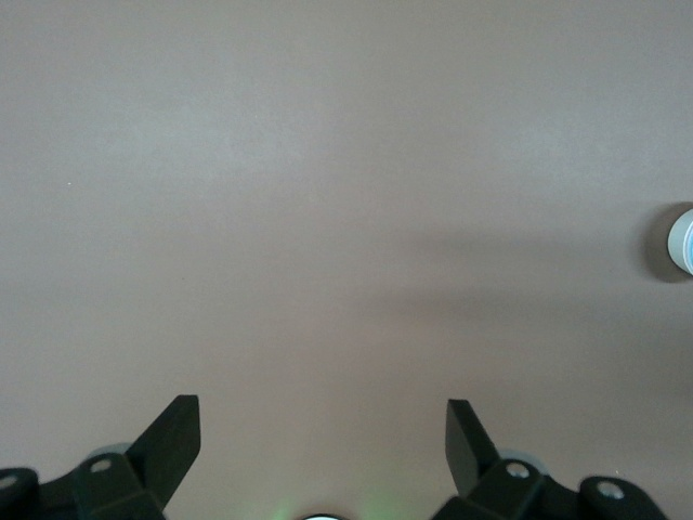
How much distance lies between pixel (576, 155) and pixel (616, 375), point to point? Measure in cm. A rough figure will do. They're about 34 cm apart.
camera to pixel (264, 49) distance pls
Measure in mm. The depth is 562 mm.
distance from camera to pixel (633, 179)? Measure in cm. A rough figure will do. Depth: 60 cm.
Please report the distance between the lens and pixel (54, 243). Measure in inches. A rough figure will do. The camera is 24 in from pixel (54, 243).
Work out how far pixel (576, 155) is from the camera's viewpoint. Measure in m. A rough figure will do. 0.59 m.
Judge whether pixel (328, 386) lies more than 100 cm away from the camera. No
